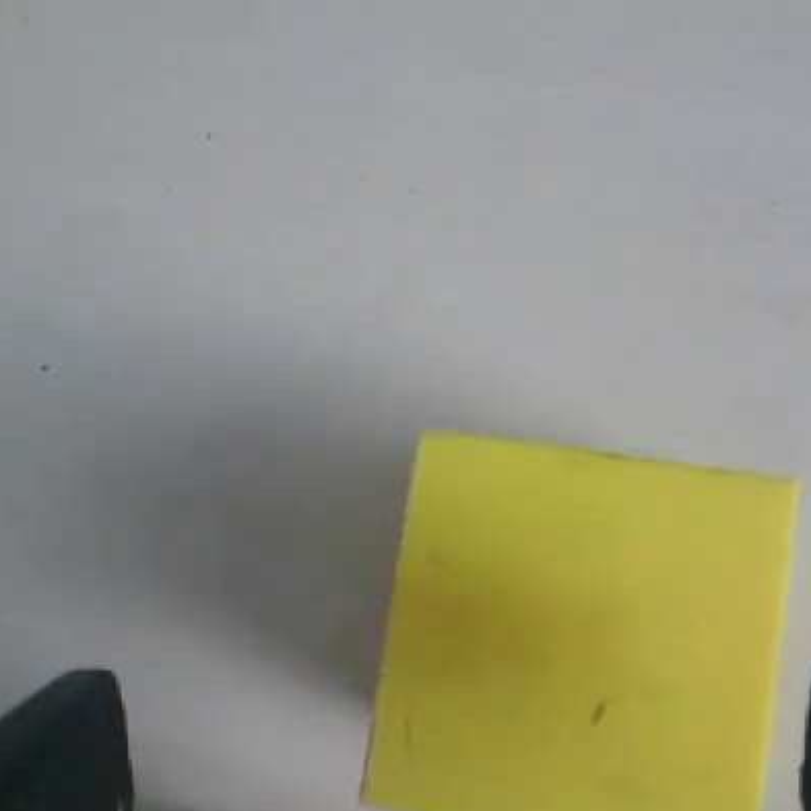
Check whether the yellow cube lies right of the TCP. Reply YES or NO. YES
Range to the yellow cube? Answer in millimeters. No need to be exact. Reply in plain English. The yellow cube lies at roughly 154 millimeters from the camera.
